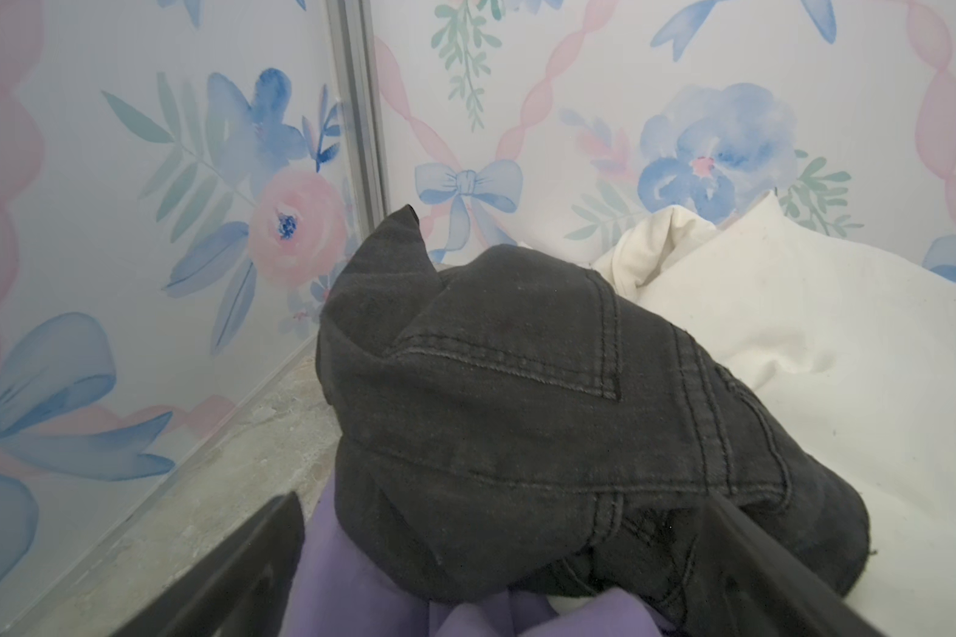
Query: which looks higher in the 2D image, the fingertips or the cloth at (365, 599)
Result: the fingertips
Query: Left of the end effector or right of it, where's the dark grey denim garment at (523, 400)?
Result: right
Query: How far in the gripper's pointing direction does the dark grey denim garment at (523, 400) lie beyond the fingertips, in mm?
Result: 66 millimeters
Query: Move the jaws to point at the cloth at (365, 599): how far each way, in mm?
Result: 52 millimeters to the left; 92 millimeters down
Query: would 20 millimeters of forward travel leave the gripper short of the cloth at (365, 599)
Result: yes
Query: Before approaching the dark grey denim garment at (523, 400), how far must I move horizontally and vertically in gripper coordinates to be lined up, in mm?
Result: 12 millimeters to the right; 28 millimeters down
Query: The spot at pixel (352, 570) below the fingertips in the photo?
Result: yes
